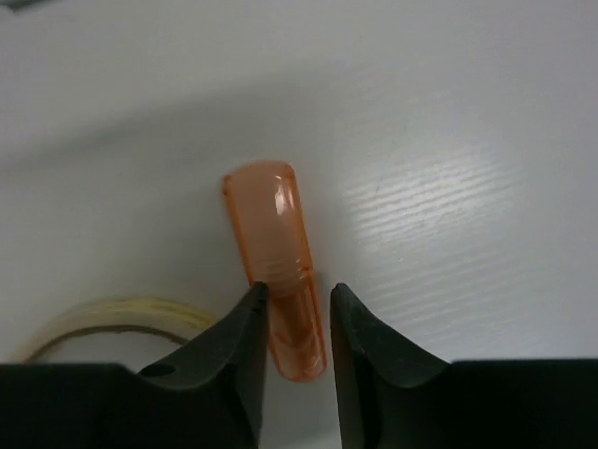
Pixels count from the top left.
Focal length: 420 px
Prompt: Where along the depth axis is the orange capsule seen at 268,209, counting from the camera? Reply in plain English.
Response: Roughly 15.4 cm.

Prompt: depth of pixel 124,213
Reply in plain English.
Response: Depth: 16.5 cm.

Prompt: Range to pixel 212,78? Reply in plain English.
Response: Roughly 16.1 cm from the viewpoint.

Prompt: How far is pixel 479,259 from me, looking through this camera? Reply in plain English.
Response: It's roughly 16.6 cm from the lens.

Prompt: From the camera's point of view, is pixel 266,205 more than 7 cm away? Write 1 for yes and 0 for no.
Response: 1

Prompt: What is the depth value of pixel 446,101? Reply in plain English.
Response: About 16.1 cm from the camera.

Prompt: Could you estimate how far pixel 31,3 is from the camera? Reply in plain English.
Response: Roughly 16.0 cm from the viewpoint.

